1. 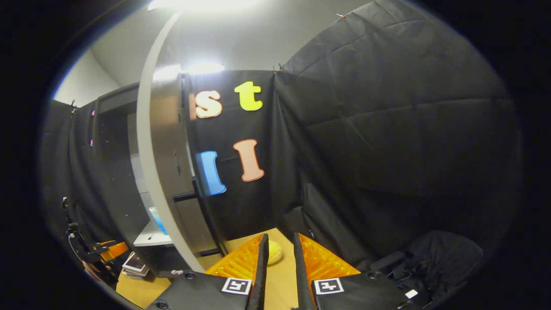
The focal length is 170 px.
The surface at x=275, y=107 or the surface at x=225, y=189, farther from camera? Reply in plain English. Looking at the surface at x=275, y=107 and the surface at x=225, y=189, the one further back is the surface at x=275, y=107.
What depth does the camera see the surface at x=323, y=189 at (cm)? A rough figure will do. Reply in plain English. The estimated depth of the surface at x=323, y=189 from the camera is 105 centimeters.
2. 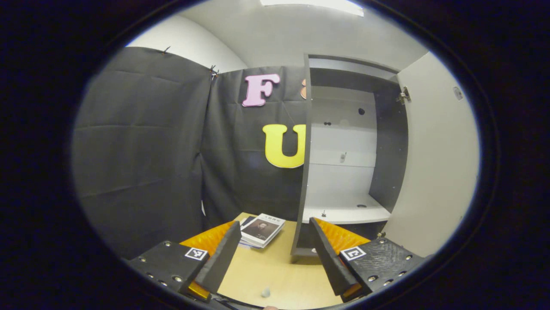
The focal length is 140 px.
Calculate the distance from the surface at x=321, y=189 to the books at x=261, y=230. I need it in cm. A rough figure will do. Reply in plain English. The surface at x=321, y=189 and the books at x=261, y=230 are 38 centimeters apart.
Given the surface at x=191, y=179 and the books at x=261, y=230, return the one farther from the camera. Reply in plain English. For the surface at x=191, y=179 versus the books at x=261, y=230, the deeper object is the surface at x=191, y=179.
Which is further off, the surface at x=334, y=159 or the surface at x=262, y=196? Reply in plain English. Between the surface at x=334, y=159 and the surface at x=262, y=196, the more distant from the lens is the surface at x=262, y=196.
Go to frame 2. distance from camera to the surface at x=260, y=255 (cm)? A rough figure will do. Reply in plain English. The surface at x=260, y=255 sits 50 centimeters from the camera.
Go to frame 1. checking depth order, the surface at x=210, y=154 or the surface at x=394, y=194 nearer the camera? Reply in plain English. Of the two, the surface at x=210, y=154 and the surface at x=394, y=194, the one nearest the camera is the surface at x=394, y=194.
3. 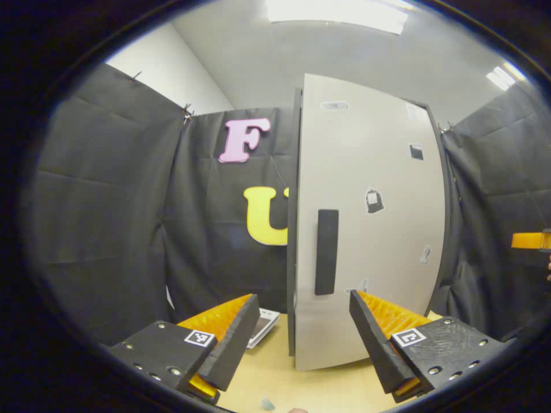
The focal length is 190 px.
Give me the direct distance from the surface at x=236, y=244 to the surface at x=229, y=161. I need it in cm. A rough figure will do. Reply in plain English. The distance of the surface at x=236, y=244 from the surface at x=229, y=161 is about 49 centimeters.
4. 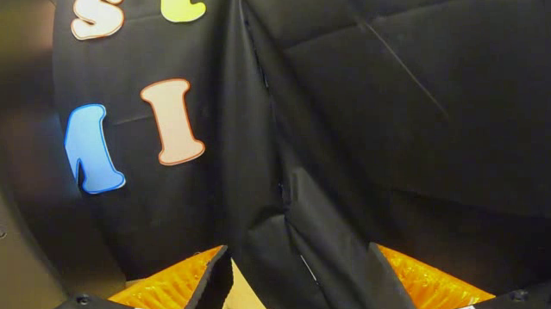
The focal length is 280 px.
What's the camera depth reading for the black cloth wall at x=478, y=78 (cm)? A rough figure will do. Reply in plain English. The camera sees the black cloth wall at x=478, y=78 at a depth of 30 centimeters.
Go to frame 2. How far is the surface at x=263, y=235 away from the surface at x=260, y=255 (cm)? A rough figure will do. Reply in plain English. The segment joining the surface at x=263, y=235 and the surface at x=260, y=255 has a length of 13 centimeters.
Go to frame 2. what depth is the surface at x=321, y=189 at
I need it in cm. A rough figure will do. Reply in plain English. The camera is separated from the surface at x=321, y=189 by 62 centimeters.
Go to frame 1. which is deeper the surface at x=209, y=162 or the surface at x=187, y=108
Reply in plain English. Looking at the surface at x=209, y=162 and the surface at x=187, y=108, the one further back is the surface at x=209, y=162.
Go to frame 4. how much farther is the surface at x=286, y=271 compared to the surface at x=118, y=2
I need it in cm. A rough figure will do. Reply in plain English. Taking the surface at x=118, y=2 as the reference, the surface at x=286, y=271 is farther away by 33 centimeters.
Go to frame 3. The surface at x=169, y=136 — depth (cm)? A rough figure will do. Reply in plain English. The range from the camera to the surface at x=169, y=136 is 93 centimeters.
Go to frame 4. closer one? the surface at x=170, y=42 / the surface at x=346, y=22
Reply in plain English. The nearer to the camera, of the surface at x=170, y=42 and the surface at x=346, y=22, is the surface at x=346, y=22.
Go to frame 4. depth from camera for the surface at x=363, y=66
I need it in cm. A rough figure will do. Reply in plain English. From where the picture was taken, the surface at x=363, y=66 is about 49 centimeters away.
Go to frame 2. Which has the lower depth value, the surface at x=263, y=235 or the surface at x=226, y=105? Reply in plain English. Of the surface at x=226, y=105 and the surface at x=263, y=235, the one nearer the lens is the surface at x=263, y=235.
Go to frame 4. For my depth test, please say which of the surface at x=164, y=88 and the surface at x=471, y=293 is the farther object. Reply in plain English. Ranking the surface at x=164, y=88 and the surface at x=471, y=293 by depth, the farther comes out as the surface at x=164, y=88.
